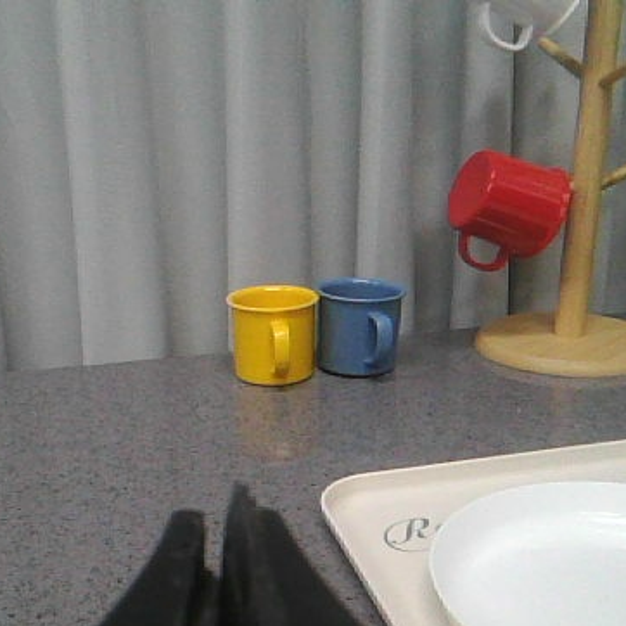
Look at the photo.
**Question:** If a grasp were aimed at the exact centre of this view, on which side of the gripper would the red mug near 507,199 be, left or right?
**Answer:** Right.

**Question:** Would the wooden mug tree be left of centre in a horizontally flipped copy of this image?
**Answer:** Yes.

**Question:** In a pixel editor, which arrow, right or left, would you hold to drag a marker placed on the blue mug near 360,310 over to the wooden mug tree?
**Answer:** Right.

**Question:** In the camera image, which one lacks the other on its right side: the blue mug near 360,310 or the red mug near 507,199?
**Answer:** The red mug.

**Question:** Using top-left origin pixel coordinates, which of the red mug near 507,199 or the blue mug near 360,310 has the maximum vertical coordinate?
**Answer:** The blue mug.

